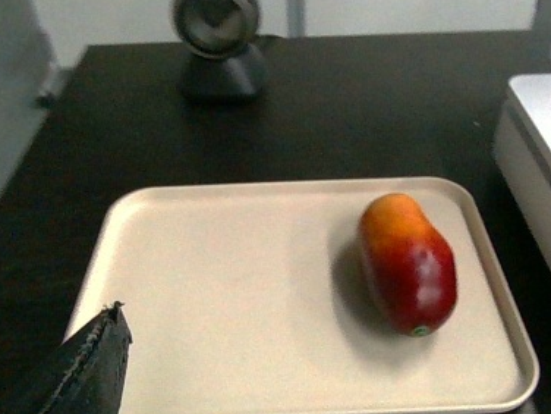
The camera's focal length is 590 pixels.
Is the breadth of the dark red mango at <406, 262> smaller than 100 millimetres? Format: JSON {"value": true}
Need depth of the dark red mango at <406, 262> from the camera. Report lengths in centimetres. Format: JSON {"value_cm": 37.6}
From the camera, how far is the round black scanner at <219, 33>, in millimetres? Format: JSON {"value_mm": 604}
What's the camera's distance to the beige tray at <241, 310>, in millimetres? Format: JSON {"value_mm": 416}
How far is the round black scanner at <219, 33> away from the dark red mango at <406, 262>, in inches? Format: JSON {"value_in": 13.6}
